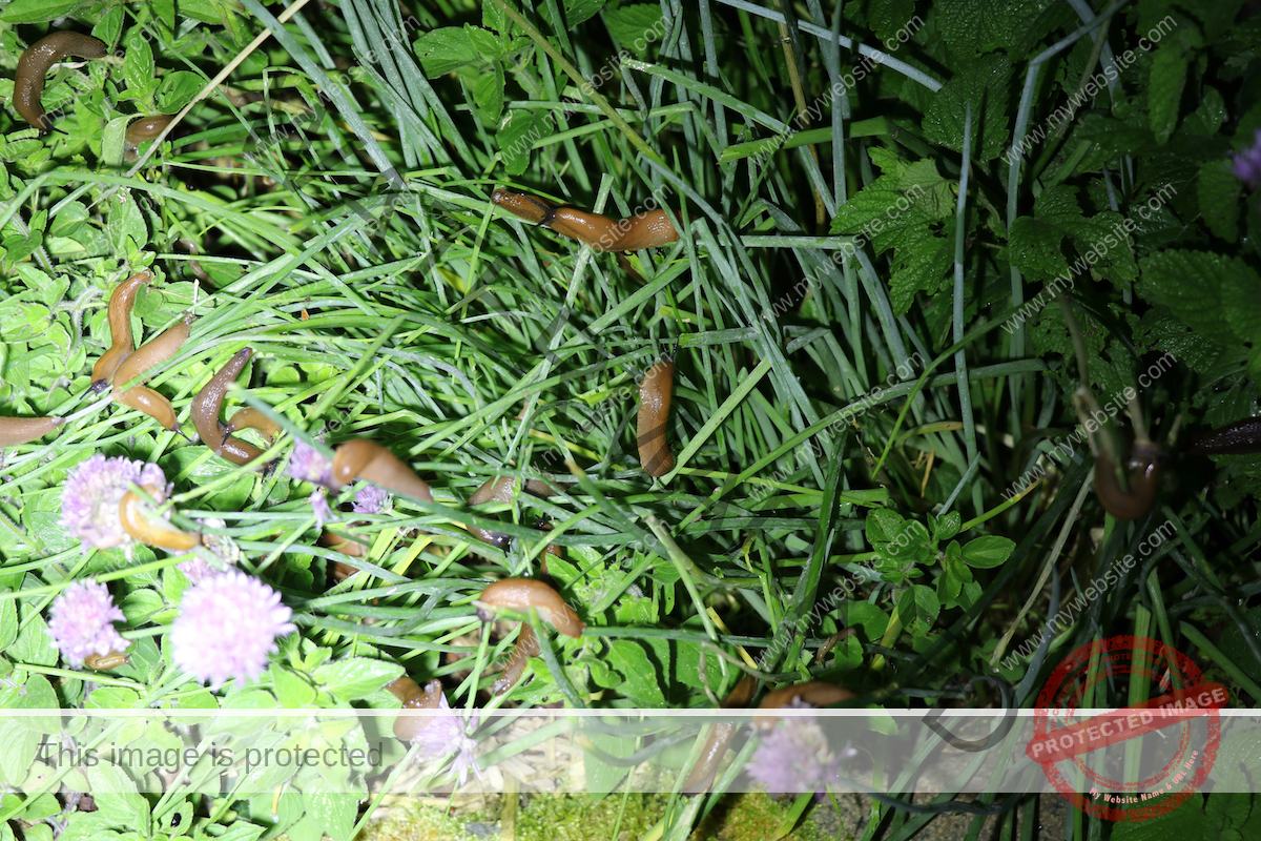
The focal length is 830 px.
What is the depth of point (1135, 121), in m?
0.24
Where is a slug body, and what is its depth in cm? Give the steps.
Pixel: (592, 223)
Opposite edges: (491, 202), (677, 240)
Span in pixels = sqrt((677 - 491)**2 + (240 - 202)**2) = 190 px
Physical span ~ 6.1 cm
Distance from the camera = focal length * physical span / span in pixels = 830 * 6.1 / 190 = 26.6 cm
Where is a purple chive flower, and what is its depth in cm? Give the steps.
Pixel: (228, 628)
Opposite edges: (177, 664), (277, 593)
Span in pixels = sqrt((277 - 177)**2 + (664 - 593)**2) = 123 px
Physical span ~ 3.1 cm
Distance from the camera = focal length * physical span / span in pixels = 830 * 3.1 / 123 = 20.9 cm
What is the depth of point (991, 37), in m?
0.25
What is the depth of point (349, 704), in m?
0.25
